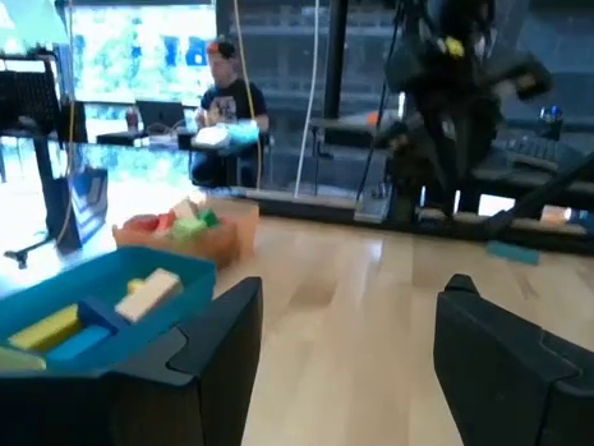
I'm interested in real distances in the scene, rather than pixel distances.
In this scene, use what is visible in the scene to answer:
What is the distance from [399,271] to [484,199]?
48.4 cm

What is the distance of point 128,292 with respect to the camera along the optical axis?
0.450 meters

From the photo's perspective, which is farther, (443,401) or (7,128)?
(7,128)

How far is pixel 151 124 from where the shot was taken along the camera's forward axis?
2.435 m

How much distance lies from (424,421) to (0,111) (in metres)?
2.622

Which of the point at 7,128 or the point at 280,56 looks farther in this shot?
the point at 280,56

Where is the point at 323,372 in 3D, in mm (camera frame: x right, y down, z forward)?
(24, 134, 369)

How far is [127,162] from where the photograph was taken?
3.447m

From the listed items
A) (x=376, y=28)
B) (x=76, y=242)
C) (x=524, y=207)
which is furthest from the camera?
(x=376, y=28)

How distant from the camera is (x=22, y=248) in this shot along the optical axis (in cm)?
268.2

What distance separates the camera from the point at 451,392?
89 millimetres

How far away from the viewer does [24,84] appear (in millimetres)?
2125

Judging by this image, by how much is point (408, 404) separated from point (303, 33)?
343.8 cm

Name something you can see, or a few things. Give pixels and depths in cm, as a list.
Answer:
- tan bar (148,294): 38.0 cm

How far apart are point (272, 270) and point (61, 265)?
2.384m

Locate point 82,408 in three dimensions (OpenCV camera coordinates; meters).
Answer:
(-0.019, 0.016, 0.035)

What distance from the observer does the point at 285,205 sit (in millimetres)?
817

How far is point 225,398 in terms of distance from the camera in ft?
0.245
